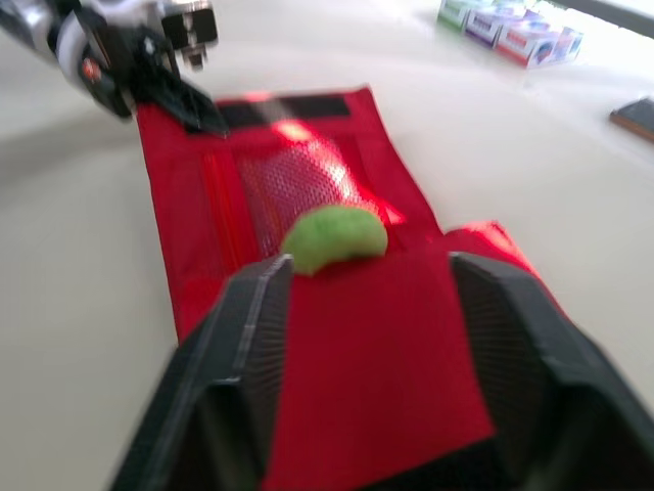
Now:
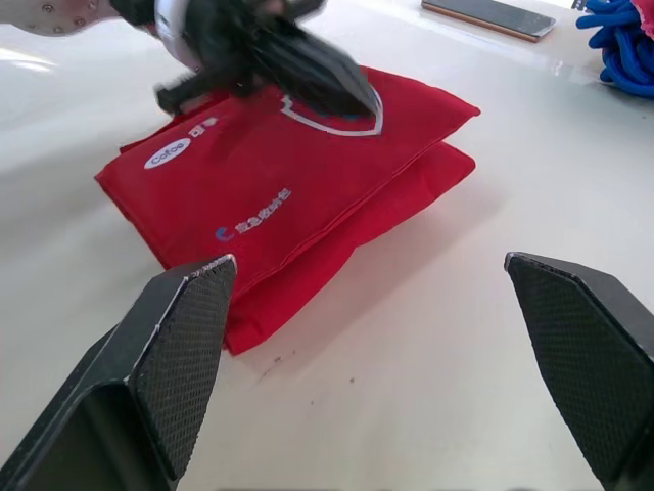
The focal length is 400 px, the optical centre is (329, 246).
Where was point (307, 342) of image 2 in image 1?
out of view
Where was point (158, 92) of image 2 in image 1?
moved
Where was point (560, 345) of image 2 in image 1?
on the gripper
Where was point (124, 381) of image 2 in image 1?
on the gripper
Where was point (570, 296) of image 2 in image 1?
on the gripper
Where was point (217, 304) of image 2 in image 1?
on the gripper
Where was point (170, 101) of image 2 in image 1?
moved
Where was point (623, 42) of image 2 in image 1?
out of view
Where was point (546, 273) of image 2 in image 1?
on the gripper
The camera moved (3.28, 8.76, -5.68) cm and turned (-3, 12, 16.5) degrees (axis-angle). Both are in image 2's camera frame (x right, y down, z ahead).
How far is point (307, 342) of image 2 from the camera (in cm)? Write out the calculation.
Match in image 1: out of view, so can't triangulate
Depth by eye ≈ 20.6 cm
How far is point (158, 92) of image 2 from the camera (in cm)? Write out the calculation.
Match in image 1: it moved, so can't triangulate
Depth by eye ≈ 20.6 cm
